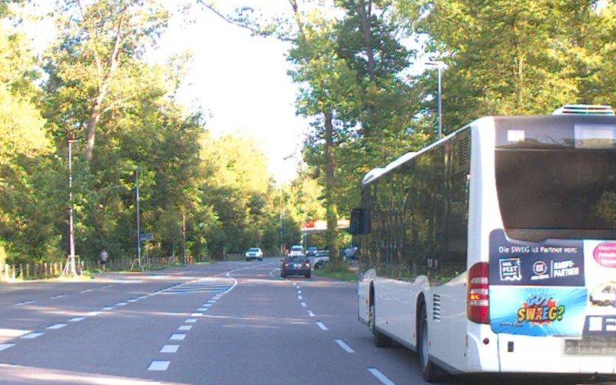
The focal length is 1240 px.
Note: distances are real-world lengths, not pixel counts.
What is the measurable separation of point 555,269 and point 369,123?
217ft

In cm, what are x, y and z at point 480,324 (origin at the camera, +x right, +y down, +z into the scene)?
(167, 123, 1207)

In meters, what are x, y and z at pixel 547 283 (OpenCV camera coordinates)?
(2.24, 0.81, 11.66)

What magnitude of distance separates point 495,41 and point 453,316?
41970mm

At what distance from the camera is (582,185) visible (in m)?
11.7

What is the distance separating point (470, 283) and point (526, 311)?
0.99 metres

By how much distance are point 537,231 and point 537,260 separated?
0.83 feet

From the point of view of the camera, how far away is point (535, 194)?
11.8 m

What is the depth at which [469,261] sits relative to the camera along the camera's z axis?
1251cm

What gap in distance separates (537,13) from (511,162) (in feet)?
134

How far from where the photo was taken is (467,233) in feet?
42.1

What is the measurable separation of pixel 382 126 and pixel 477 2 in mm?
21068

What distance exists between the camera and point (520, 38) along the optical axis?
52950 millimetres

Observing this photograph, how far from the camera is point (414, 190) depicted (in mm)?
16851

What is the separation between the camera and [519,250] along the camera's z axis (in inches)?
458

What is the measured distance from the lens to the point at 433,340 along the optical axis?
15.2m

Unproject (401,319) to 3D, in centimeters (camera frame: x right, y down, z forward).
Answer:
(136, 175, 1794)

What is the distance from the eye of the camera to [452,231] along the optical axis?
46.1 feet
